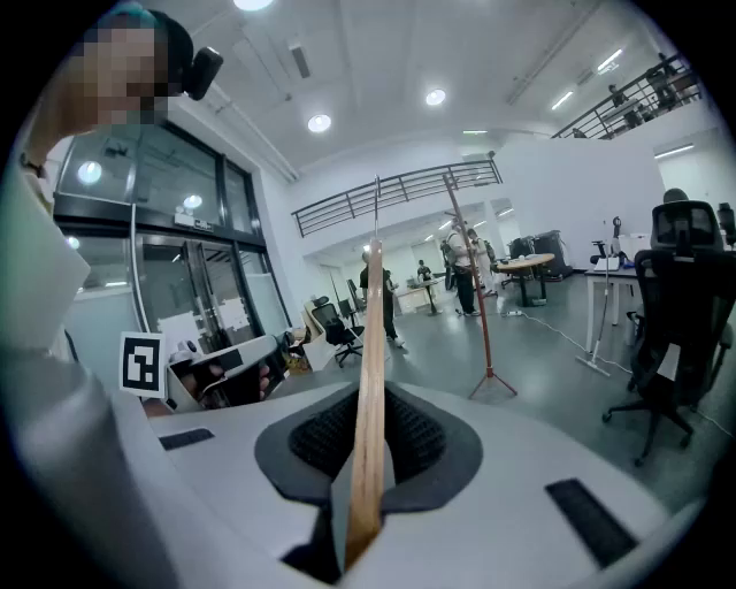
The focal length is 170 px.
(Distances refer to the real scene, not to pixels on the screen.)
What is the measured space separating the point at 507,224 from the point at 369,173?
19.262ft

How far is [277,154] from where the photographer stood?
339.2 centimetres

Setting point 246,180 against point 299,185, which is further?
point 299,185

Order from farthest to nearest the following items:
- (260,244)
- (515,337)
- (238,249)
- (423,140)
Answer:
(423,140), (260,244), (238,249), (515,337)

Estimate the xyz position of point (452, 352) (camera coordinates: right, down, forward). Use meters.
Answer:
(1.126, 0.773, 2.273)

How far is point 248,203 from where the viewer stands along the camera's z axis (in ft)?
11.21

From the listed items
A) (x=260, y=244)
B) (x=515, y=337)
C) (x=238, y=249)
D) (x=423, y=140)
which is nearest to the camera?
(x=515, y=337)

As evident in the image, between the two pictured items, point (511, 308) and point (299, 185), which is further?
point (299, 185)

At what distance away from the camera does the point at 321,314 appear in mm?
3146

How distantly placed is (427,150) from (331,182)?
3274 millimetres

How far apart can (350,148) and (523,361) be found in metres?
6.66

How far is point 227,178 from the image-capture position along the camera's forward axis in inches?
106.29

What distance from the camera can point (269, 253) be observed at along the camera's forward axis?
3638 mm

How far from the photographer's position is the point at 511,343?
6.158 ft

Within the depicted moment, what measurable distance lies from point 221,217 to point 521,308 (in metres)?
5.81

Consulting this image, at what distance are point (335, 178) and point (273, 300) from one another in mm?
4045

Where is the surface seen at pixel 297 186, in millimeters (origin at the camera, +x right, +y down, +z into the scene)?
(-2403, -3539, 4741)

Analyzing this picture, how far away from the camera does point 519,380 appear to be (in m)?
1.28

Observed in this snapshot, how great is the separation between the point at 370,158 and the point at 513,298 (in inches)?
220.20

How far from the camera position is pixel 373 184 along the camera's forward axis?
465.1cm

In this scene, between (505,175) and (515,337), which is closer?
(515,337)

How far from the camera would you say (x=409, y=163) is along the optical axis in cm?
458.5

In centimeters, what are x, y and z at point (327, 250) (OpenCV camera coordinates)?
(-144.5, -151.4, 531.7)
